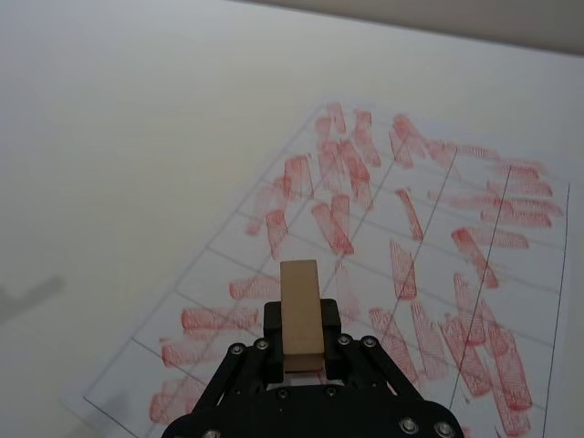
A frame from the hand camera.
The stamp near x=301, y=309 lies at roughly 16 cm from the camera.
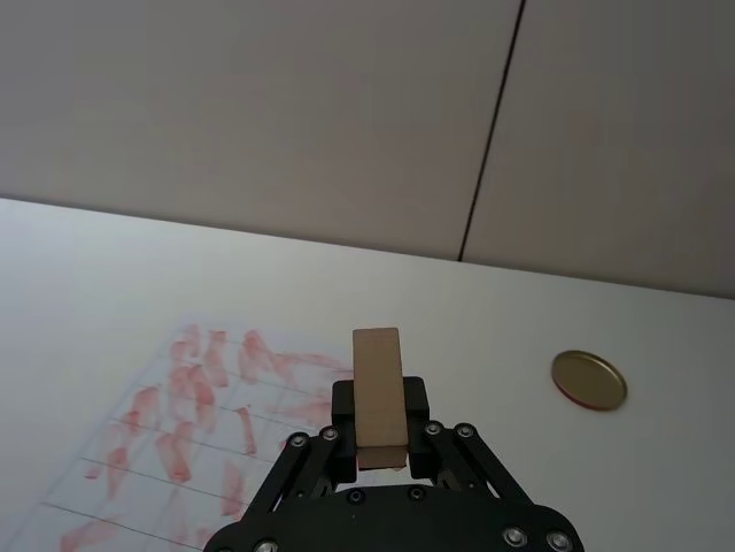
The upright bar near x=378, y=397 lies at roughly 16 cm from the camera.
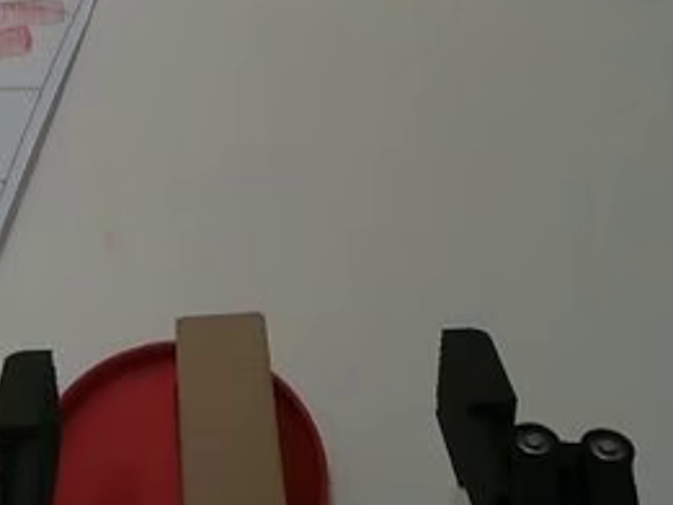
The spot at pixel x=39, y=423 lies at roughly 16 cm from the camera.
